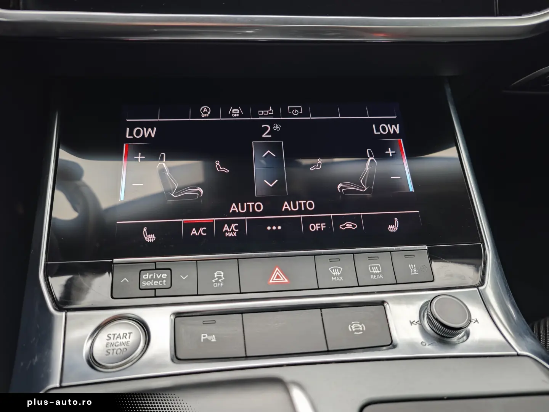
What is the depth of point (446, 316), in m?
0.199
